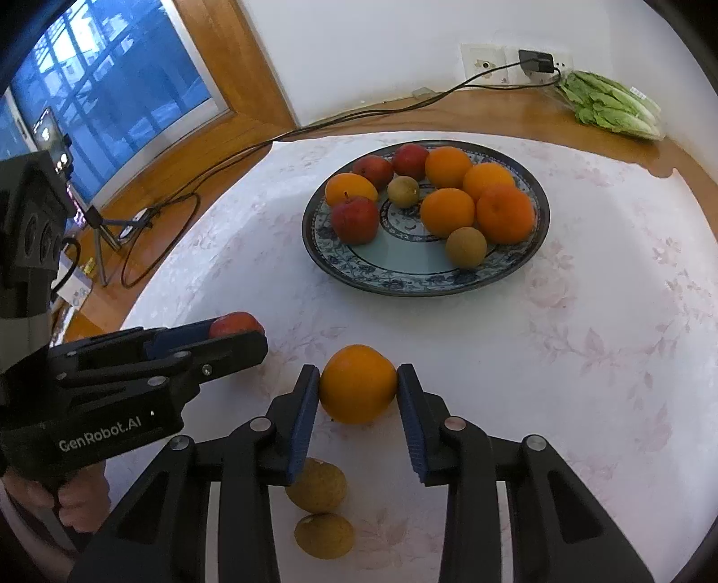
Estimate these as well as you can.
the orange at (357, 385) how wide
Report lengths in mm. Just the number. 31
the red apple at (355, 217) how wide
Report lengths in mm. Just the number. 30
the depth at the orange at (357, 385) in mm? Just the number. 106
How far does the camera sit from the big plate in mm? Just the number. 166
